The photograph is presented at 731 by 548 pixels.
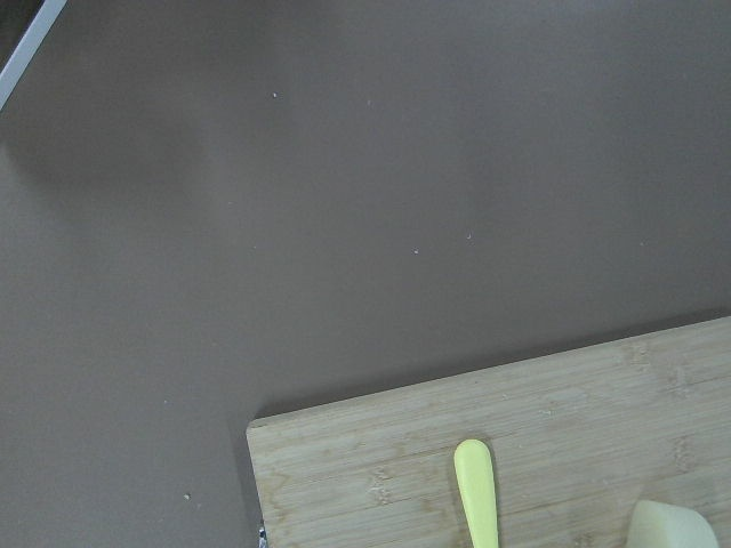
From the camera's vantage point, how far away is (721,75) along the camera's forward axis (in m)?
0.353

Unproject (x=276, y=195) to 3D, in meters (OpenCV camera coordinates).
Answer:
(-0.055, -0.050, 0.331)

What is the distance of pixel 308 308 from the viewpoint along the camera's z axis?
0.330 metres

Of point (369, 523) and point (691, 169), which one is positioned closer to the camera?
point (369, 523)

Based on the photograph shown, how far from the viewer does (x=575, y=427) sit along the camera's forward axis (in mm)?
320

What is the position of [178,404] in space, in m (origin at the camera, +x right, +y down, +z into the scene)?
(-0.113, 0.078, 0.322)

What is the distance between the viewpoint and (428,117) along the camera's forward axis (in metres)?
0.339

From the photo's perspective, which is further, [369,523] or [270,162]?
[270,162]

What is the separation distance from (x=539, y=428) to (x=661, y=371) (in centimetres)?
8.4

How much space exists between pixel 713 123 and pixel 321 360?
30.2 centimetres

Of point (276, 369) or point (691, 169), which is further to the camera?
point (691, 169)

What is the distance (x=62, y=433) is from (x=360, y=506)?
7.23 inches

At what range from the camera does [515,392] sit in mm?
319

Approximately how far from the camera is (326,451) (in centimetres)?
30.9

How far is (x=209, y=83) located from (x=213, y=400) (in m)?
0.196

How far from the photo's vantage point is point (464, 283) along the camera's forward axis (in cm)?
33.6

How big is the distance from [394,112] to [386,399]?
17.9 centimetres

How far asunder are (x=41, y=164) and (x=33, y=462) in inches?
7.09

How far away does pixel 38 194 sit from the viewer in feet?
1.056

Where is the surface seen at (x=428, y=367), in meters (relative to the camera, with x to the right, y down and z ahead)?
(0.040, 0.057, 0.332)

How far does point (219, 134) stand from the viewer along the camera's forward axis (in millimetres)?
330
